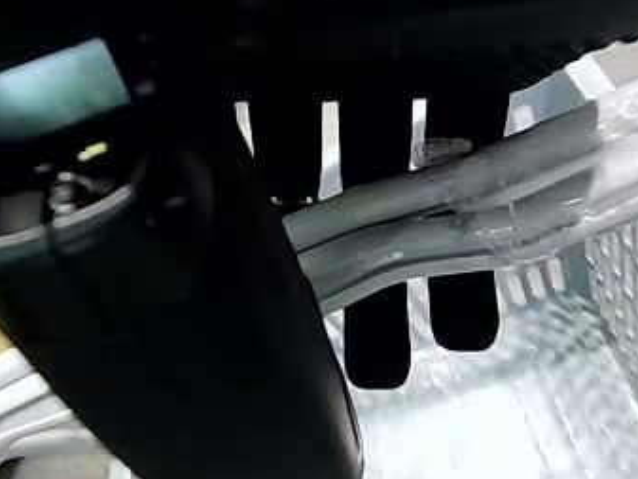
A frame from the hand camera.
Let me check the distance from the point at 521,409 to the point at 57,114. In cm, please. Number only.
41
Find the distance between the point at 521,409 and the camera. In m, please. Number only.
0.41
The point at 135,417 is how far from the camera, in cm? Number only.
7
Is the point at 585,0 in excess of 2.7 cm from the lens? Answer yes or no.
yes
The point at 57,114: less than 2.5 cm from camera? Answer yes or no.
no
